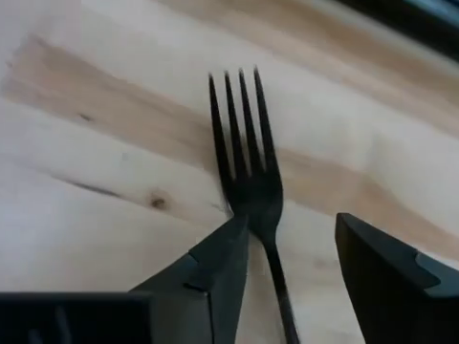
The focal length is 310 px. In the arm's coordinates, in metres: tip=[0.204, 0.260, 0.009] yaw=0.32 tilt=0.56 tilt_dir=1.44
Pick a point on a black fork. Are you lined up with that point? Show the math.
Black fork: pixel (245, 182)
Where the gripper would land: (279, 227)
Gap right in the image ≈ -0.015 m
Gap up in the image ≈ 0.019 m
Image right, in the arm's axes = (cos(yaw), sin(yaw)) = (cos(0.32), sin(0.32)) = (0.949, 0.315)
Image up, in the arm's axes = (-sin(yaw), cos(yaw)) = (-0.315, 0.949)
Move = gap right · image right + gap up · image up = -0.015 · (0.949, 0.315) + 0.019 · (-0.315, 0.949) = (-0.020, 0.013) m
Target = tip + move = (0.204, 0.260) + (-0.020, 0.013) = (0.184, 0.273) m
Distance to move = √((-0.020)² + 0.013²) = 0.024 m
Lined up (within 0.02 m)? 0.024 ≥ 0.02, so no
